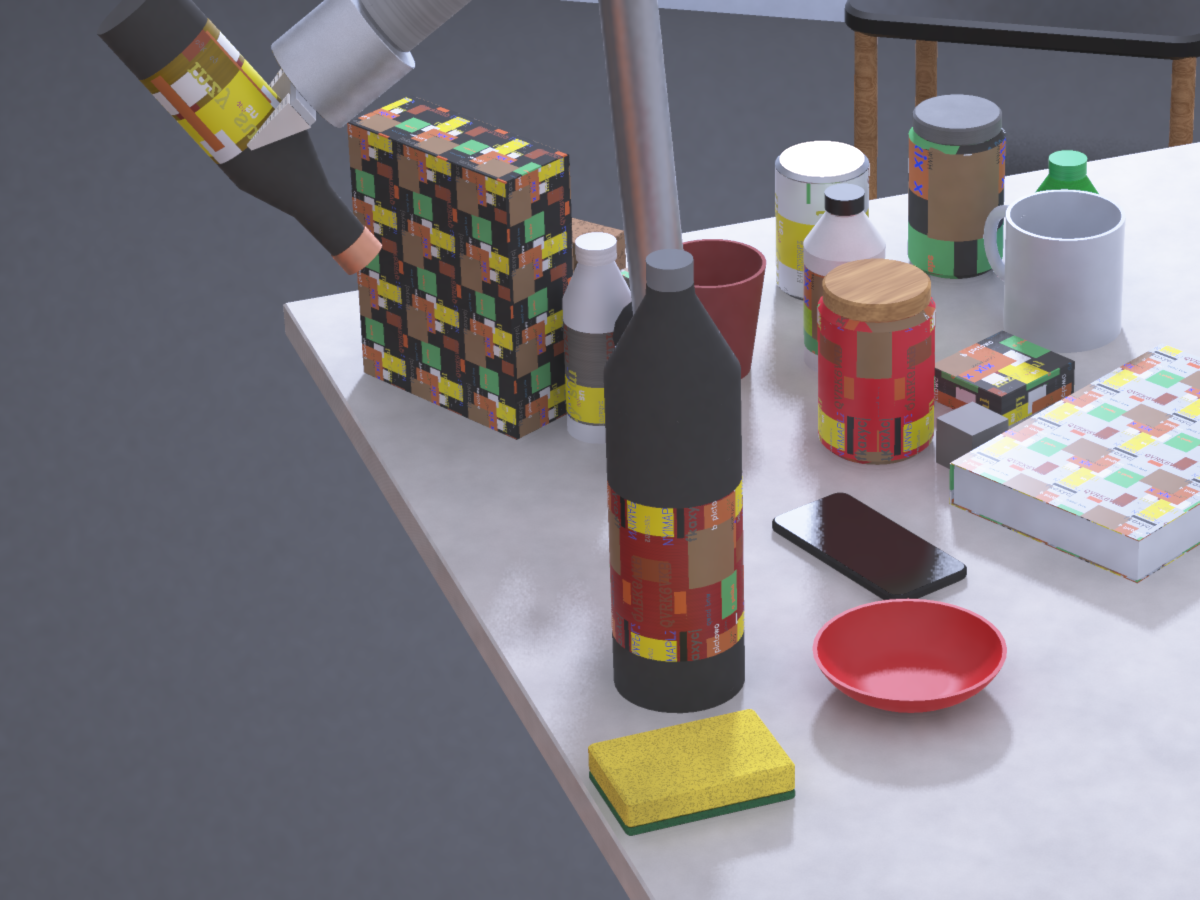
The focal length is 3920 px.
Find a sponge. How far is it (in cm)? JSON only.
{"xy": [691, 772], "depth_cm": 247.0}
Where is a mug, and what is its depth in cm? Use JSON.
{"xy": [1060, 268], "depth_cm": 298.0}
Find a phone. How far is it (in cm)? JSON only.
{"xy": [869, 548], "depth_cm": 274.4}
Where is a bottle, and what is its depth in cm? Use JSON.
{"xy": [591, 332], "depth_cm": 286.4}
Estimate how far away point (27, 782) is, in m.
4.082
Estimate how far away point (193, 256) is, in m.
5.178
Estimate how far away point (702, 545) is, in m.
2.522
